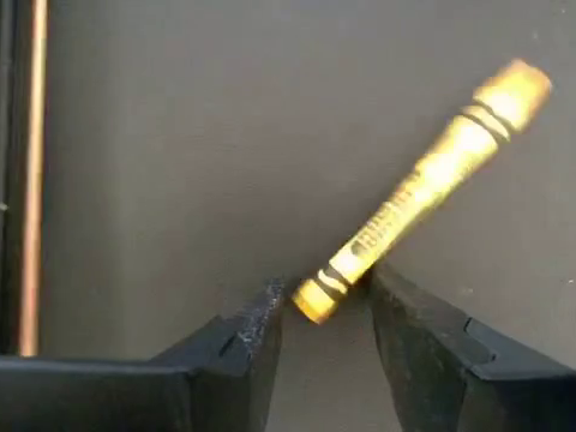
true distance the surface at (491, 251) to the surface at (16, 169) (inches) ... 4.9
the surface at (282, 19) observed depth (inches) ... 4.1
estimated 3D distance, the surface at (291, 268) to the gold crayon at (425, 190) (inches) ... 1.6
